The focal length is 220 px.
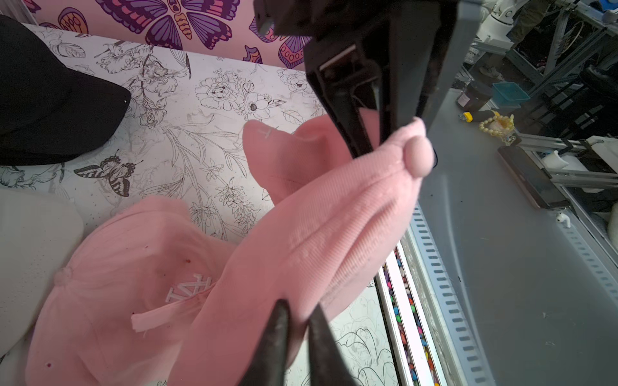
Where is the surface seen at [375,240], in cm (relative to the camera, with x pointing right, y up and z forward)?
(2.9, -1.8, 8.0)

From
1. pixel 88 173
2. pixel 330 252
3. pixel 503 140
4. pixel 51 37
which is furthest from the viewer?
pixel 503 140

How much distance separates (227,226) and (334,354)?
0.293m

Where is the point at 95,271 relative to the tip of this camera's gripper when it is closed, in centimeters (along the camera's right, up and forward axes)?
(-19.2, -2.3, 11.0)

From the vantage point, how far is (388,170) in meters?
0.079

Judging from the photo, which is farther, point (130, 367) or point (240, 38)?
point (240, 38)

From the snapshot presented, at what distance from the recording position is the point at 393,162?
0.080m

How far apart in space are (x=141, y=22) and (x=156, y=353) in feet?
2.178

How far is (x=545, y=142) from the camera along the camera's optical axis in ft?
1.983

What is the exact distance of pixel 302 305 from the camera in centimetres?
8.0

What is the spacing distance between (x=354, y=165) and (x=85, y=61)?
64.1 centimetres

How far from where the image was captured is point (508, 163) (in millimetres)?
544

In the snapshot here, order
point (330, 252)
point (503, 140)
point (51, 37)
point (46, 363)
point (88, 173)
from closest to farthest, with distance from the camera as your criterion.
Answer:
1. point (330, 252)
2. point (46, 363)
3. point (88, 173)
4. point (51, 37)
5. point (503, 140)

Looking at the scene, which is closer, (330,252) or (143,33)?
(330,252)

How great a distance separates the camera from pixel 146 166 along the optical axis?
35.6 cm

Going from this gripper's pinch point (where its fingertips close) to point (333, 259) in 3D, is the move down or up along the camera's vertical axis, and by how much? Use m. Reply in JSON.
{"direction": "up", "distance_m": 0.026}

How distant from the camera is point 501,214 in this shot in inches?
18.05

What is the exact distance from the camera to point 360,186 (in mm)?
80

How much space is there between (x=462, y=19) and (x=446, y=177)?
1.589 feet

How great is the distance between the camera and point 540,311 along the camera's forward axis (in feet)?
1.188

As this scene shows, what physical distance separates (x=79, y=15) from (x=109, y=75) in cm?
21.5

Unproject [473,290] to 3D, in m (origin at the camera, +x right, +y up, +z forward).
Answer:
(0.290, -0.157, 0.357)

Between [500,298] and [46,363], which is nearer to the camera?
[46,363]

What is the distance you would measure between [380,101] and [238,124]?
0.397 m

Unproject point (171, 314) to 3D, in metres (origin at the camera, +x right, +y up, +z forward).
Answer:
(-0.110, -0.102, 0.187)

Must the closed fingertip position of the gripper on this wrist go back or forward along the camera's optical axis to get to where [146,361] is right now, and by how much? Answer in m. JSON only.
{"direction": "forward", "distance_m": 0.100}

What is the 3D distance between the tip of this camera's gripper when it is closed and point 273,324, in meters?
0.027
